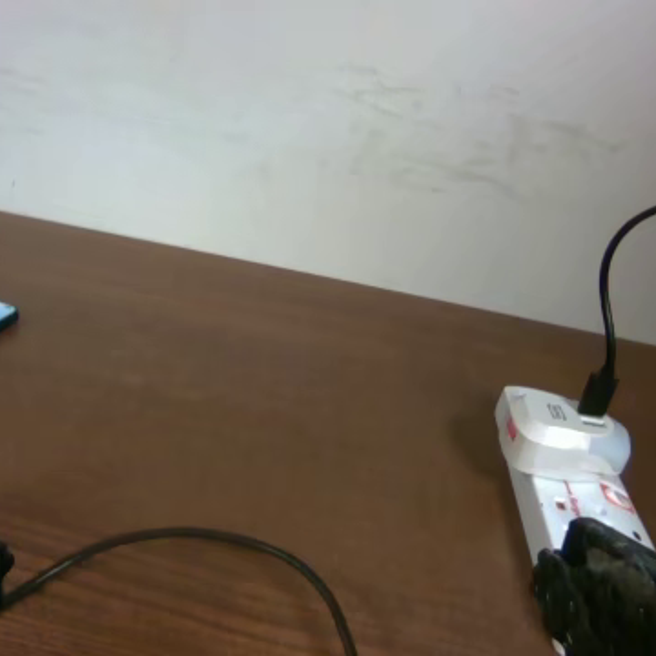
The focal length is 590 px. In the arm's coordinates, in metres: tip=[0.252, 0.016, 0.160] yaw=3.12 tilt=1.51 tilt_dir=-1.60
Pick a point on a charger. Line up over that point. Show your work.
Charger: at (177, 533)
Spot straight below the gripper: below the picture
Offset right in the picture ~ -0.030 m
Offset up in the picture ~ 0.152 m
Picture right, in the arm's axes = (cos(yaw), sin(yaw)) = (cos(3.12), sin(3.12)) = (-1.000, 0.022)
Picture up, in the arm's axes = (-sin(yaw), cos(yaw)) = (-0.022, -1.000)
Move = offset right * picture right + offset up * picture up = -0.030 * (-1.000, 0.022) + 0.152 * (-0.022, -1.000) = (0.027, -0.153) m
New position = tip + move = (0.252, 0.016) + (0.027, -0.153) = (0.279, -0.137) m
Length of the move = sqrt(0.027**2 + (-0.153)**2) = 0.155 m
Lined up before the move (within 0.02 m)? 0.155 >= 0.02, so no
